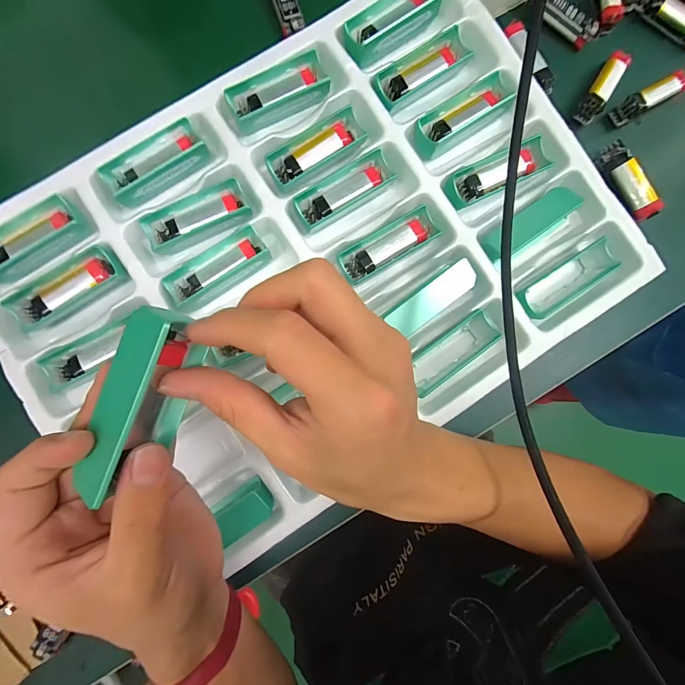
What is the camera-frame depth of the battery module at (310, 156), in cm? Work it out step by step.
Edges: (275, 175), (348, 129)
Actual size across the view ≈ 6.8 cm
Size in the image = √((348 - 275)² + (175 - 129)²) = 86 px
Focal length ≈ 350 px
Depth = focal length × actual size / size in the image = 350 × 6.8 / 86 = 27.7 cm
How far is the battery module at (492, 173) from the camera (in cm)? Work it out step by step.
Edges: (457, 193), (534, 156)
Actual size across the view ≈ 6.9 cm
Size in the image = √((534 - 457)² + (193 - 156)²) = 85 px
Depth = focal length × actual size / size in the image = 350 × 6.9 / 85 = 28.4 cm
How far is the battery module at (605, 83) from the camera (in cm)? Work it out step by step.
Edges: (624, 52), (579, 125)
Actual size across the view ≈ 7.4 cm
Size in the image = √((624 - 579)² + (125 - 52)²) = 86 px
Depth = focal length × actual size / size in the image = 350 × 7.4 / 86 = 30.1 cm
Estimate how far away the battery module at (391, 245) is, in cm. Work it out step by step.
Edges: (347, 274), (427, 227)
Actual size across the view ≈ 7.3 cm
Size in the image = √((427 - 347)² + (274 - 227)²) = 93 px
Depth = focal length × actual size / size in the image = 350 × 7.3 / 93 = 27.5 cm
